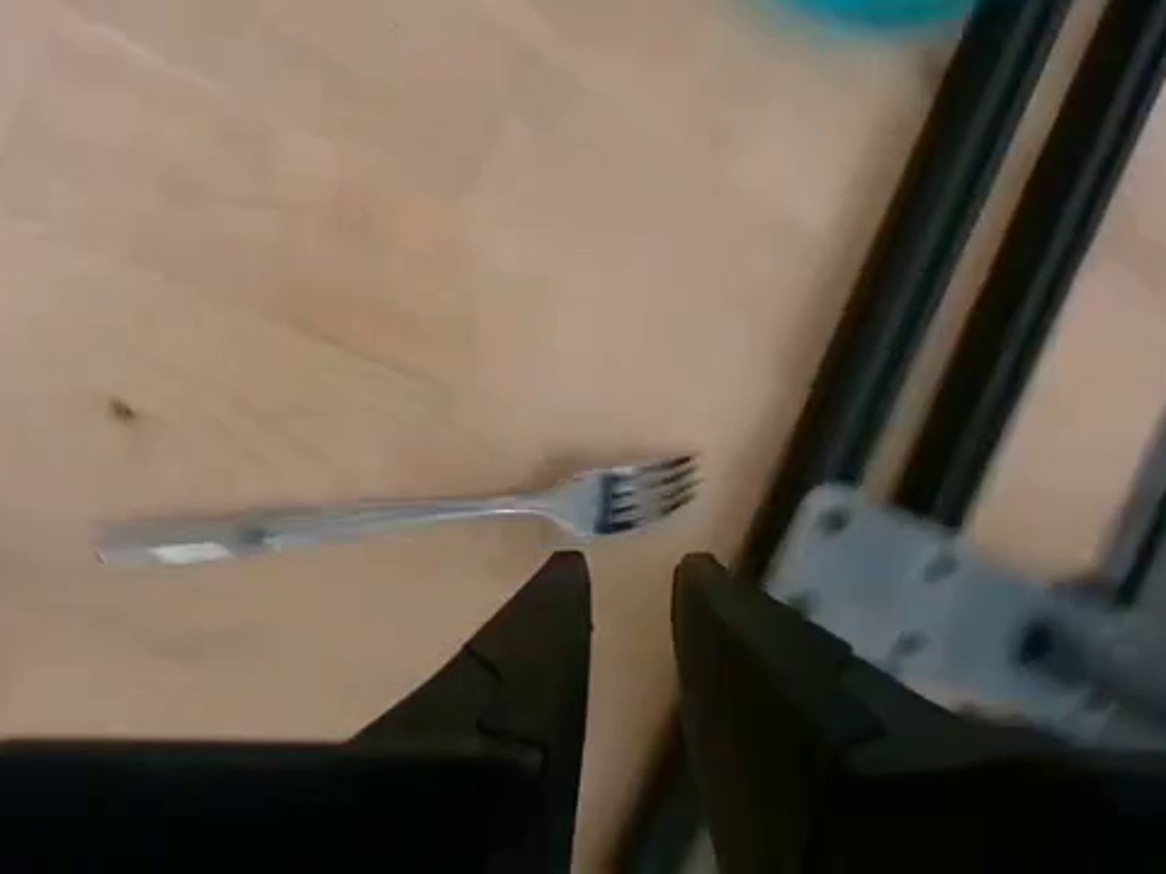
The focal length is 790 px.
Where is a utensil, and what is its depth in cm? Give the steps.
Position in the image: (606, 501)
Edges: (106, 562), (692, 491)
Size in pixels = sqrt((692 - 106)^2 + (562 - 491)^2) = 590 px
Physical size: about 16.9 cm
Depth = focal length * physical size / size in pixels = 790 * 16.9 / 590 = 22.6 cm
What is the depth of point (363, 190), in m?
0.204
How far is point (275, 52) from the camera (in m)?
0.190
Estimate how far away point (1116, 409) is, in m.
0.324
